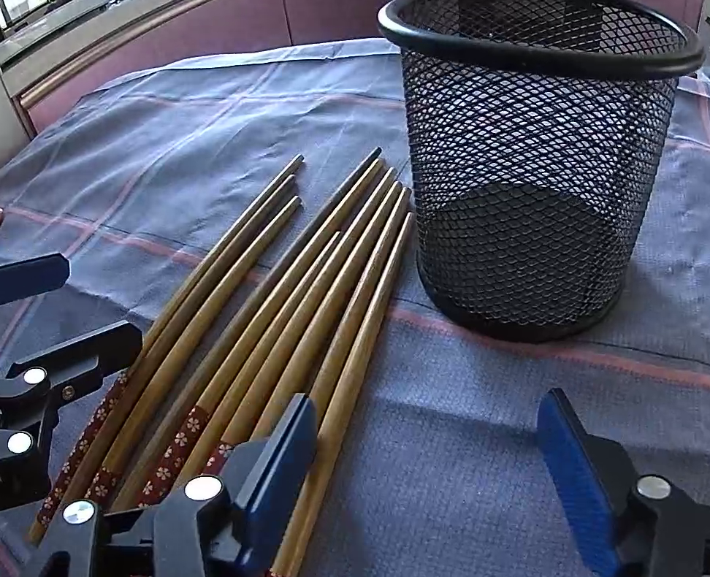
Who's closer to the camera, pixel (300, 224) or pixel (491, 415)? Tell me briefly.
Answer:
Pixel (491, 415) sits closer.
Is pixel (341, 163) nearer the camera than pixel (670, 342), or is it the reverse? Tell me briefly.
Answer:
pixel (670, 342)
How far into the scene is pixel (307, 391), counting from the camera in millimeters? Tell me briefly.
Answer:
Maybe 139 millimeters.
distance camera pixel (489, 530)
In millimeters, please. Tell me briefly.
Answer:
I'd say 101 millimeters.
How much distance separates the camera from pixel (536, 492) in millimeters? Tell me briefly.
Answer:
Pixel (536, 492) sits about 104 millimeters away.
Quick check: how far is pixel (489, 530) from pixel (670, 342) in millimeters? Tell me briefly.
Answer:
Just about 88 millimeters.
